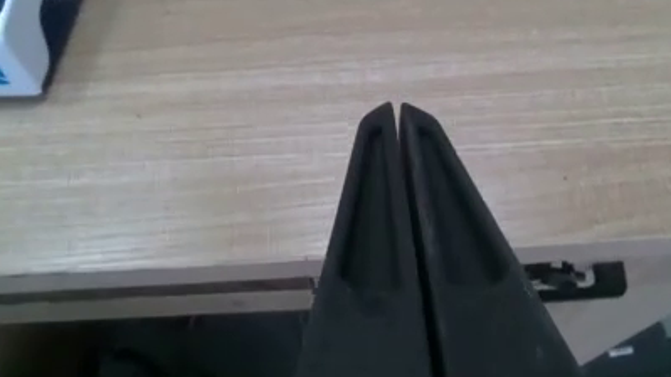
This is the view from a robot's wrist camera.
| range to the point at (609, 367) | 961mm |
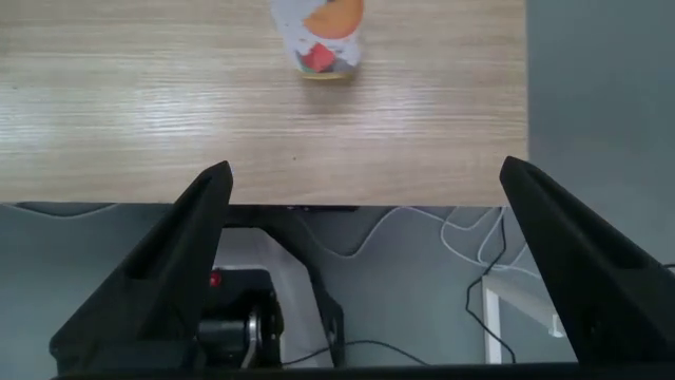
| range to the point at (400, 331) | 966mm |
